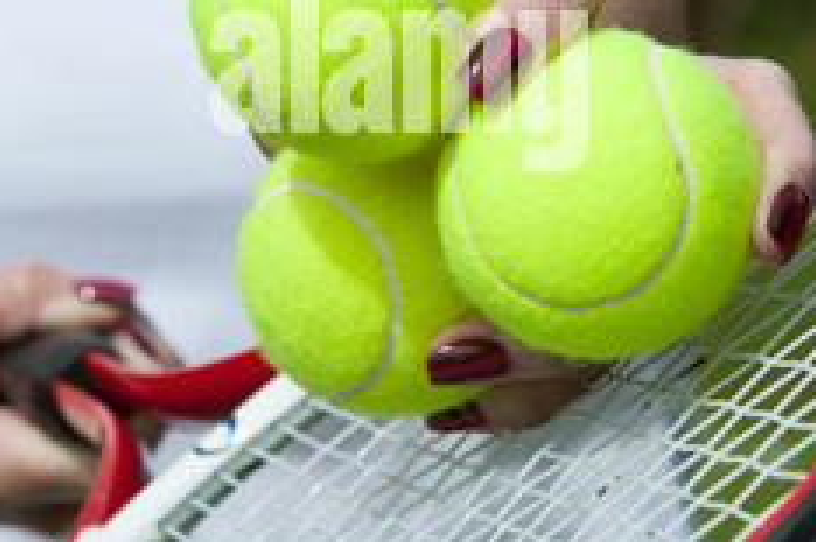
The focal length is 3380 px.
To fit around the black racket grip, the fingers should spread 2.9 centimeters.
